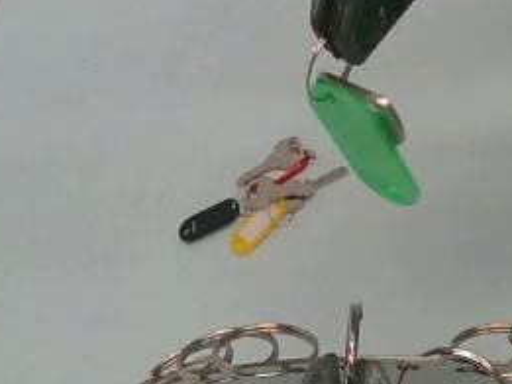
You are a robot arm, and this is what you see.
1. Now determine: the silver key at 285,153 or the green tag, which is farther from the camera? Answer in JSON.
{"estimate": "silver key"}
